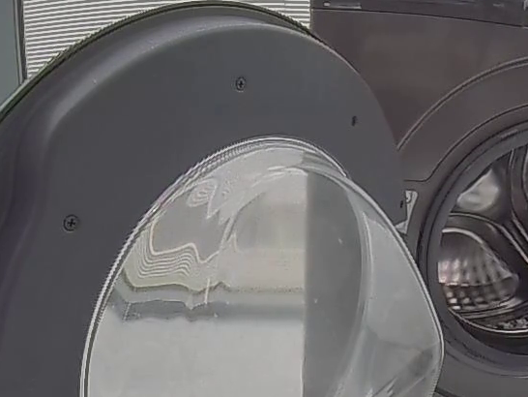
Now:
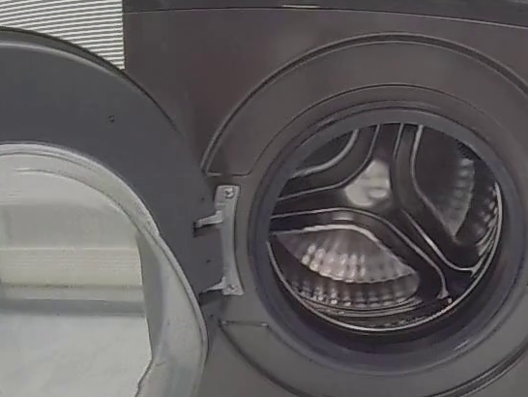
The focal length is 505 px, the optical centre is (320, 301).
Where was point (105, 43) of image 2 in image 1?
hidden
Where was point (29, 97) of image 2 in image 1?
[298, 89]
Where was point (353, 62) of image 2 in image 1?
out of view
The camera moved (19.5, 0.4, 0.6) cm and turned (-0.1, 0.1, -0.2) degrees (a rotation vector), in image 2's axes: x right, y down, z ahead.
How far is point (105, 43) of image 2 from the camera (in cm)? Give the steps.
In image 1: hidden, so can't triangulate
Estimated depth ≈ 112.5 cm
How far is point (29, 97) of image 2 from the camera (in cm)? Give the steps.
In image 1: (298, 89)
Lens distortion: too large to triangulate
Estimated depth ≈ 31.8 cm
